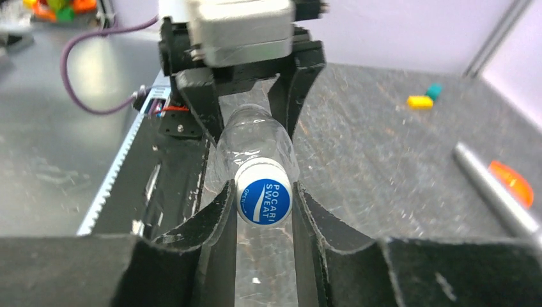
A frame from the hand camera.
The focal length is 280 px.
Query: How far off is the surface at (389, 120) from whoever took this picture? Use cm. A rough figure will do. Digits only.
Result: 56
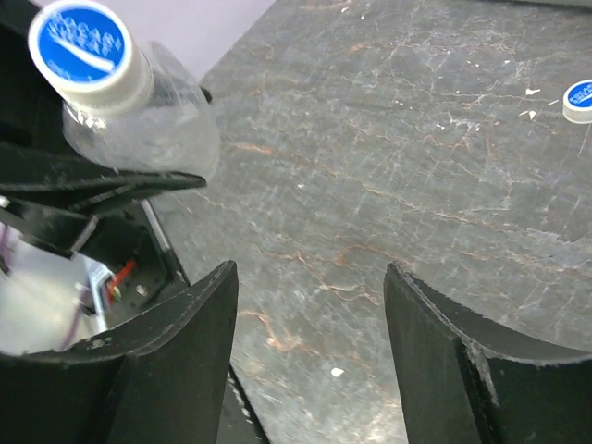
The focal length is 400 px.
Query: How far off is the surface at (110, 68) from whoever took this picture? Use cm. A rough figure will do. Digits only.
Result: 13
